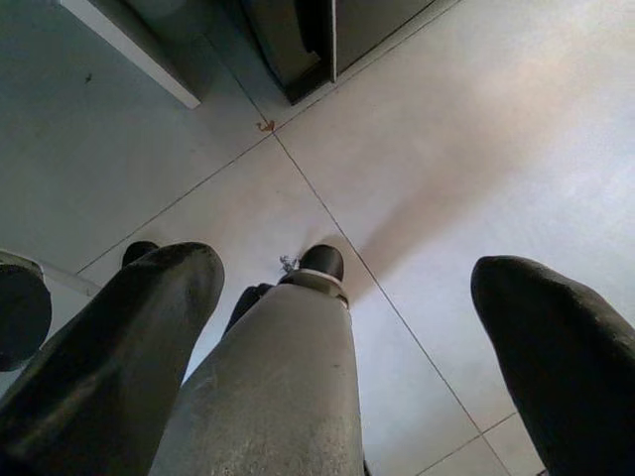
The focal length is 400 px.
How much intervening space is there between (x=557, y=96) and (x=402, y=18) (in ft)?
0.822

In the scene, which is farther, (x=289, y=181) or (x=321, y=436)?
(x=289, y=181)

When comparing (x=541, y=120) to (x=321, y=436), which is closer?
(x=321, y=436)

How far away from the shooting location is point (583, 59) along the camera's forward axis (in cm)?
57.4

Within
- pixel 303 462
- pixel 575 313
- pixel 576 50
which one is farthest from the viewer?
pixel 576 50

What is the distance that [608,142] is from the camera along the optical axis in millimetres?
574

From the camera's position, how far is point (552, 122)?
1.905ft

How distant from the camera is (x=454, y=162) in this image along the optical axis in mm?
591

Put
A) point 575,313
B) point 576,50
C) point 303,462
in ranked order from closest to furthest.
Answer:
point 575,313
point 303,462
point 576,50

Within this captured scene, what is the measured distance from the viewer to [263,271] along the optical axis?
0.617 metres

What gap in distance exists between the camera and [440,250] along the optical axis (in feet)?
1.958

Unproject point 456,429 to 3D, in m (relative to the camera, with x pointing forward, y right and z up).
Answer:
(0.604, 0.210, -0.296)

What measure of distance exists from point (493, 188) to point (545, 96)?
0.496ft

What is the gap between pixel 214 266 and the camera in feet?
0.336

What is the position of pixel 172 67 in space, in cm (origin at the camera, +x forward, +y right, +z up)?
(57.6, -20.9, 23.8)

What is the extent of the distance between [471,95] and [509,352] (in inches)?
22.76

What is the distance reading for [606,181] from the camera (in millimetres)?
577

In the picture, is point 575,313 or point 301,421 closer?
point 575,313

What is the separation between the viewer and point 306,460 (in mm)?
114

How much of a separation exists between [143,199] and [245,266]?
0.626ft

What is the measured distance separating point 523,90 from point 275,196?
1.296 feet

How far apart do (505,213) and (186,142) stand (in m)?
0.490

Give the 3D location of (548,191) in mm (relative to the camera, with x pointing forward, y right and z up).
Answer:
(584, 336, 60)
